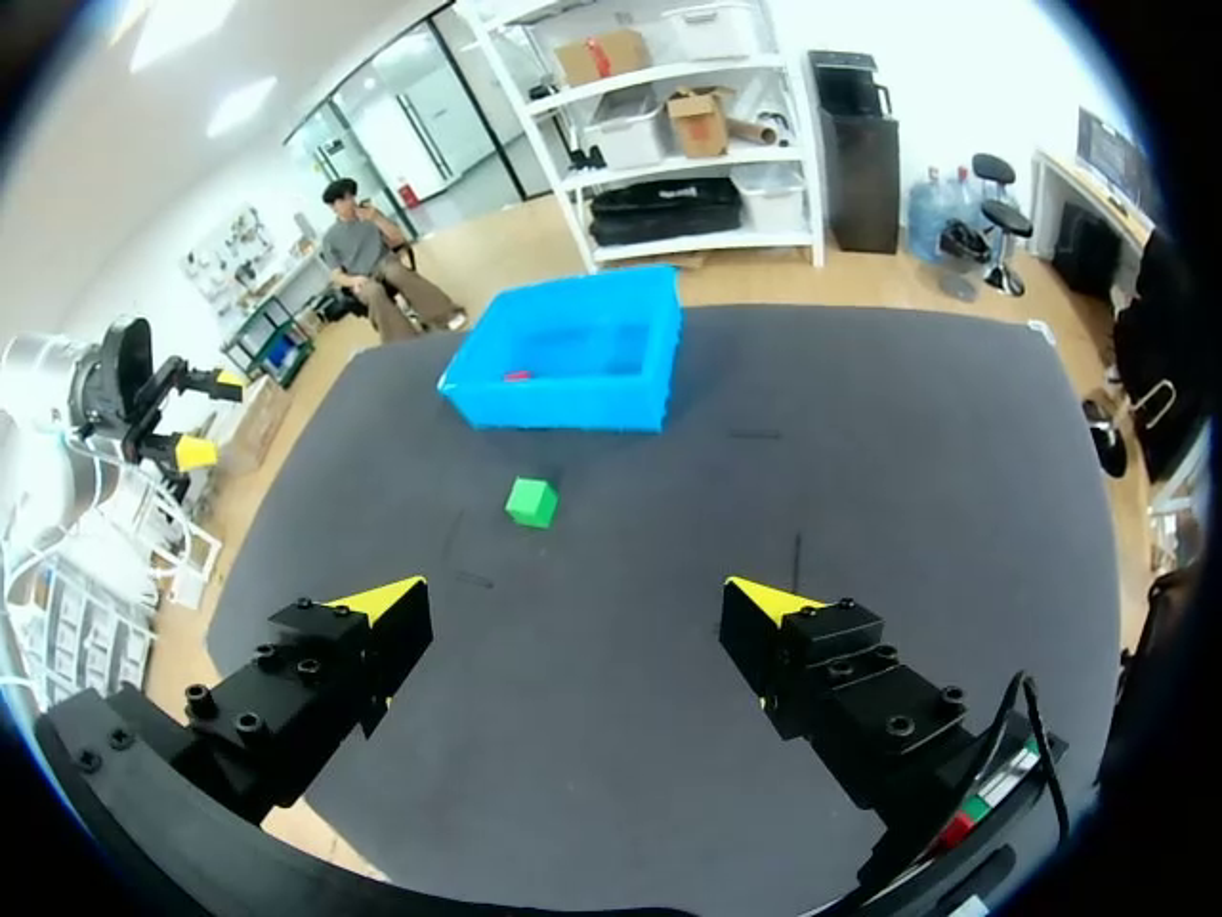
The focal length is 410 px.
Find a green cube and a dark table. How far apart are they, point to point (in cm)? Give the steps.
Green cube: pixel (531, 501), depth ≈ 32.9 cm
Dark table: pixel (860, 480), depth ≈ 26.5 cm
Offset in the image plane ≈ 26.0 cm
Depth offset = 32.9 - 26.5 = 6.4 cm
Total distance = √(offset in the image plane² + depth offset²) = √(26.0² + 6.4²) = 26.8 cm
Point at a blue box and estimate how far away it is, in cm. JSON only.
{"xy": [556, 405], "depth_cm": 36.7}
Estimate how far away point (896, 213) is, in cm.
118.0
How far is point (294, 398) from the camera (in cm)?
263.3
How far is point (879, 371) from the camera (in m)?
0.310
